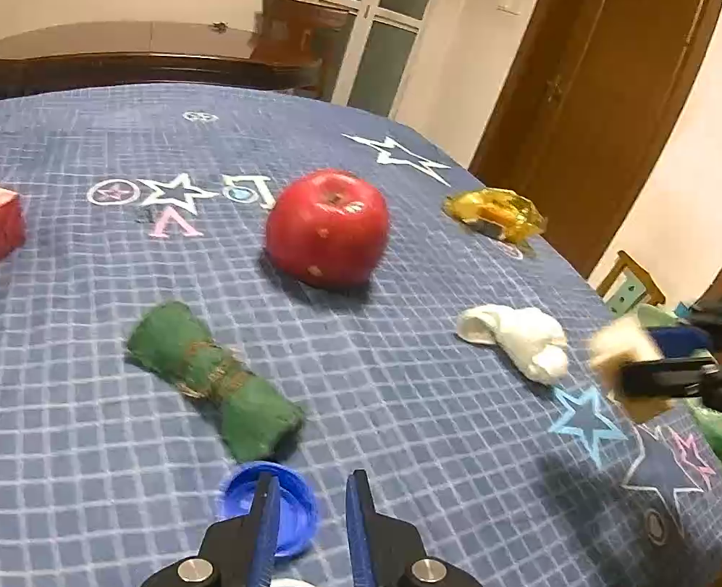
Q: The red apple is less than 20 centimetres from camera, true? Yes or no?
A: No.
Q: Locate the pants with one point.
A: I don't see the pants anywhere in the frame.
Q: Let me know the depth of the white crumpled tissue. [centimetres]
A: The white crumpled tissue lies at roughly 29.9 centimetres from the camera.
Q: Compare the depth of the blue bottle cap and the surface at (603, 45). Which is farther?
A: Comparing how far the blue bottle cap and the surface at (603, 45) are from the camera, the farther is the surface at (603, 45).
